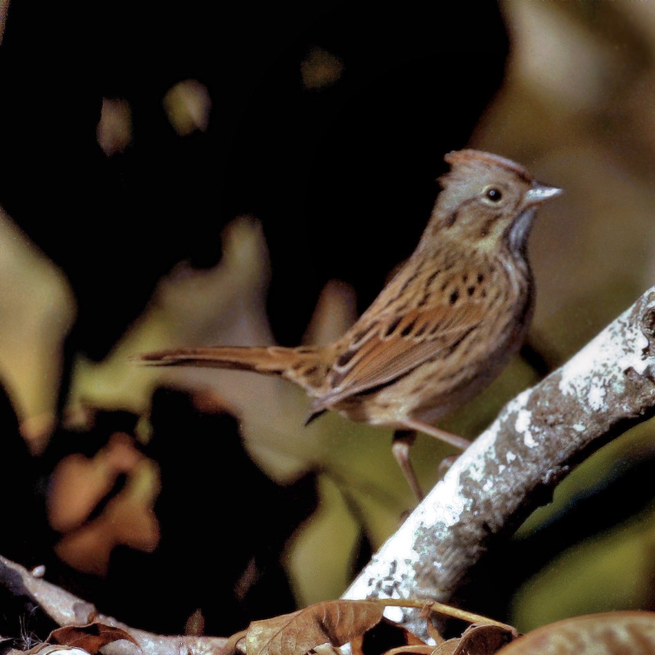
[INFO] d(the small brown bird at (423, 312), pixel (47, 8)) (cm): 15.0
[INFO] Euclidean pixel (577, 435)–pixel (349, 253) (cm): 9.7
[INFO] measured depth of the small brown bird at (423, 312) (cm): 39.9
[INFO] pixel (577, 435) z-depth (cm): 35.3
